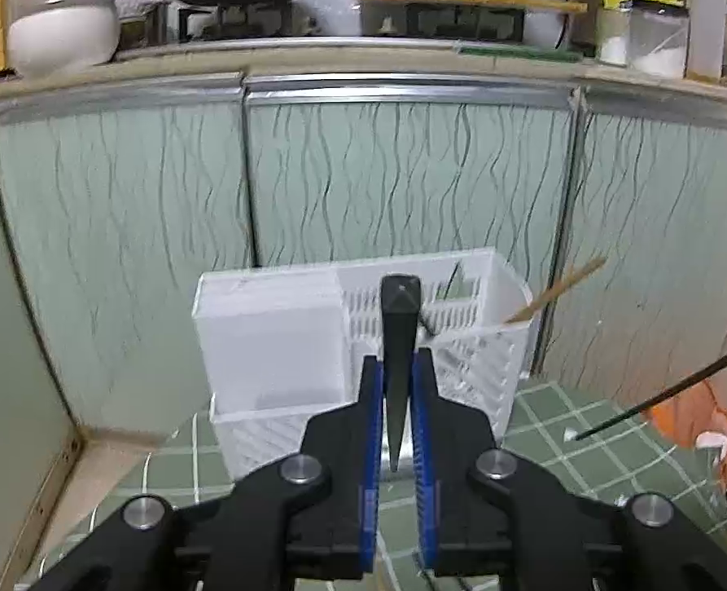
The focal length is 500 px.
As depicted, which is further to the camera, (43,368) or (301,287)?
(43,368)

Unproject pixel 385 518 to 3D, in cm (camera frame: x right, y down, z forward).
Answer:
(1.6, 18.8, 39.3)

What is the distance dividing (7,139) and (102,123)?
192 mm

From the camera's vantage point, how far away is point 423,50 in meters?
0.61

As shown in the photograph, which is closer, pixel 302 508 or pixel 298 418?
pixel 302 508

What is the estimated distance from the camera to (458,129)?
0.63 metres

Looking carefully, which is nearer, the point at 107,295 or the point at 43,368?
the point at 107,295

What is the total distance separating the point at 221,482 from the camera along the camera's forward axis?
42.1 centimetres

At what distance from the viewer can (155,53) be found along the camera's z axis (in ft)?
2.11

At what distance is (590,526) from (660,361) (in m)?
0.93

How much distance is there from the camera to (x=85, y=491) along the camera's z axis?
87.5 centimetres

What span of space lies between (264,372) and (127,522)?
0.29 metres

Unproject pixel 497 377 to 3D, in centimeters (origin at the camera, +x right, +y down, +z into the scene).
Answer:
(10.3, 6.5, 37.7)

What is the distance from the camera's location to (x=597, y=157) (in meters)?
0.63

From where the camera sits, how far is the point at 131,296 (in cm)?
75.6

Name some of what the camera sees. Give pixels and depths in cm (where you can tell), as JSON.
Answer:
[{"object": "black chopstick", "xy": [400, 329]}, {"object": "white utensil holder", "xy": [269, 337], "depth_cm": 34.4}]

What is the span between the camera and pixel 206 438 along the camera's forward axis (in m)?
0.47
